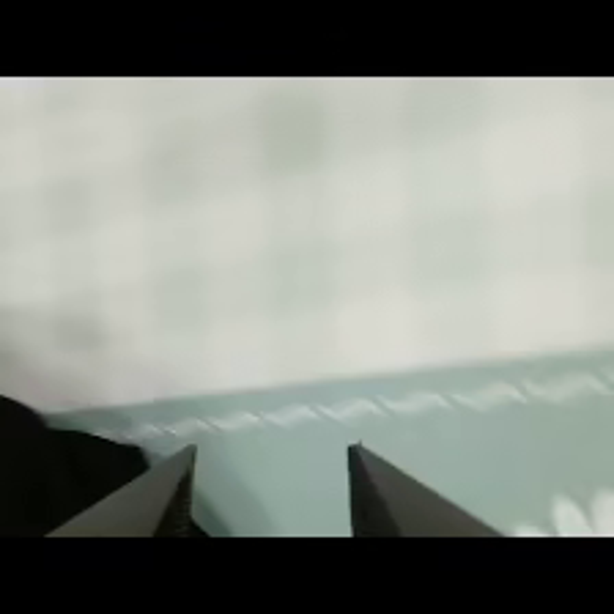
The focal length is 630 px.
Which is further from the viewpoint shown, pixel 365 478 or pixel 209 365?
pixel 209 365

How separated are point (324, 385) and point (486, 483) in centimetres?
9.6

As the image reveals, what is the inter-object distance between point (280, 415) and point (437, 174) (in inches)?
6.10

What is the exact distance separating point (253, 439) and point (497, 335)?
14.7 centimetres

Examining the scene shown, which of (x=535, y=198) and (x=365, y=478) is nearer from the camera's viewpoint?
(x=365, y=478)

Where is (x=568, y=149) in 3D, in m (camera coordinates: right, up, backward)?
(0.139, 0.089, -0.292)

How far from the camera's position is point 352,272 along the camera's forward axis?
13.31 inches

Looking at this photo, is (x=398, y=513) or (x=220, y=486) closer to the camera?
(x=398, y=513)

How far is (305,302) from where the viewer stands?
13.78 inches

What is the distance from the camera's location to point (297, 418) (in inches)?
13.93

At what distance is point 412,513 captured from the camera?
0.14 metres

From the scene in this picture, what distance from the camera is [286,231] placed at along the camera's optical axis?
0.35 metres

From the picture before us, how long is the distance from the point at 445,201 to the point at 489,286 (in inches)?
1.93

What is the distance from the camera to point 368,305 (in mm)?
335

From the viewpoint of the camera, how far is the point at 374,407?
1.095 feet

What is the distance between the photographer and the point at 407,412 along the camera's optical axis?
1.070 feet

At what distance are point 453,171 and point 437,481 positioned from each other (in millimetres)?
158

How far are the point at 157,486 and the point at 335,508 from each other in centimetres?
20.5

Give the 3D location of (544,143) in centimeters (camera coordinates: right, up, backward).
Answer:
(13.0, 9.3, -29.6)

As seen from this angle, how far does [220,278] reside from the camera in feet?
1.22

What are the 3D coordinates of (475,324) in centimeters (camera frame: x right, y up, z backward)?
(10.4, 0.8, -31.5)
